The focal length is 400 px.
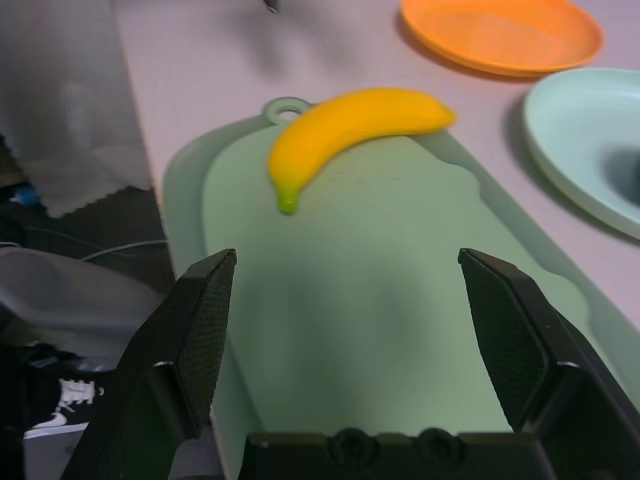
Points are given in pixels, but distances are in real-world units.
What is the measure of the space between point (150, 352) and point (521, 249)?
222 millimetres

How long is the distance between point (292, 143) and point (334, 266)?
0.09 meters

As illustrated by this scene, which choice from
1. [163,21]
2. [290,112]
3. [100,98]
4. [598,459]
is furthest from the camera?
[100,98]

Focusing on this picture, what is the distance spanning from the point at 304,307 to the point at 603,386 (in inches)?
5.60

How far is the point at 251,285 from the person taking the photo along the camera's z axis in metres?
0.21

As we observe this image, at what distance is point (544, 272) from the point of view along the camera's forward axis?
0.23 m

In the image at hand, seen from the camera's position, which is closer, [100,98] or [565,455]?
[565,455]

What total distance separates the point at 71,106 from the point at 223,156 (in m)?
1.11

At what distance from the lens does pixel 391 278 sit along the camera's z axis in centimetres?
21.5

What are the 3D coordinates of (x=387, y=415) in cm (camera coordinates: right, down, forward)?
(3.2, 7.8, 17.1)

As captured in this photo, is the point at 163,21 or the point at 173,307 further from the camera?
the point at 163,21

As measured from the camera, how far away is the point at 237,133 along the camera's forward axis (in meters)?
0.30

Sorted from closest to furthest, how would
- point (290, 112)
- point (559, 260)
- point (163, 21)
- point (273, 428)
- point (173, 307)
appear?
point (173, 307)
point (273, 428)
point (559, 260)
point (290, 112)
point (163, 21)

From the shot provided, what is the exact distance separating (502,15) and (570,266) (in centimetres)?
33.5

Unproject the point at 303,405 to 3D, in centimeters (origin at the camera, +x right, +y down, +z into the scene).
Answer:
(-0.5, 7.3, 17.2)

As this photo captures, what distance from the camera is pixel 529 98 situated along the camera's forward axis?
0.30 meters

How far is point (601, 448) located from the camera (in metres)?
0.07

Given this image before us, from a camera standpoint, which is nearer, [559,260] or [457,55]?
[559,260]

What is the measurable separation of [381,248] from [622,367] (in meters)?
0.13

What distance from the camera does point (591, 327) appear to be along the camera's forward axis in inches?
8.04

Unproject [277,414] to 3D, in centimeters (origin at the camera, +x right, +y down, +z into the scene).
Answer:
(-1.6, 7.7, 17.1)

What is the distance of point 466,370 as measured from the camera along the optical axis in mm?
186

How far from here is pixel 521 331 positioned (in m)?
0.09
